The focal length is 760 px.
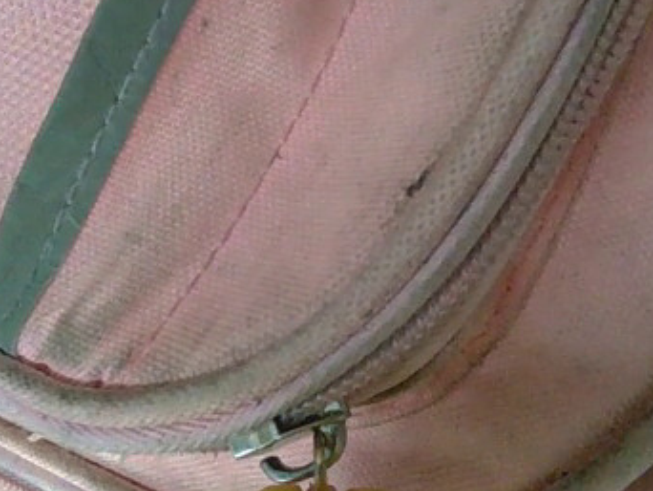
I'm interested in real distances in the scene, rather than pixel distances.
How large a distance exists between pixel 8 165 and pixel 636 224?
91 mm

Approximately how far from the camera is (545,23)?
0.08m

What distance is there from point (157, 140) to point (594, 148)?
0.06 metres

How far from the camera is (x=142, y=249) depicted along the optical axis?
0.10m

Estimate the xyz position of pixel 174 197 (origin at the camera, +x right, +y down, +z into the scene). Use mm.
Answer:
(-20, -6, 97)

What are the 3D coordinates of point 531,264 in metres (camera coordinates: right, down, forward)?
(0.026, 0.002, 0.096)

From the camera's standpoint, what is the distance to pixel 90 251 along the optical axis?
0.10 metres

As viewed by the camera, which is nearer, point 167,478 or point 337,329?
point 337,329

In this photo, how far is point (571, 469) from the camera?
96 mm

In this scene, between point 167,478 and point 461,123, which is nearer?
point 461,123

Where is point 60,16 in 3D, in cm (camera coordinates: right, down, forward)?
(-4.2, -3.6, 11.7)

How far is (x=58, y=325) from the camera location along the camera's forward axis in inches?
3.98

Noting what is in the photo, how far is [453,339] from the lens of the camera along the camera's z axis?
0.10 meters

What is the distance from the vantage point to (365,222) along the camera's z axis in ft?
0.28

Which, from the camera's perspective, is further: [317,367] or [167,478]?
[167,478]

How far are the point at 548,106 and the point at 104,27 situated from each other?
0.192 feet

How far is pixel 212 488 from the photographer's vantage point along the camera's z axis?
106 mm

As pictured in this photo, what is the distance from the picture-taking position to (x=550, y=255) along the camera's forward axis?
96 millimetres

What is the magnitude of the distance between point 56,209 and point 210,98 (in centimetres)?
2.6

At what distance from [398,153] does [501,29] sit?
0.02m
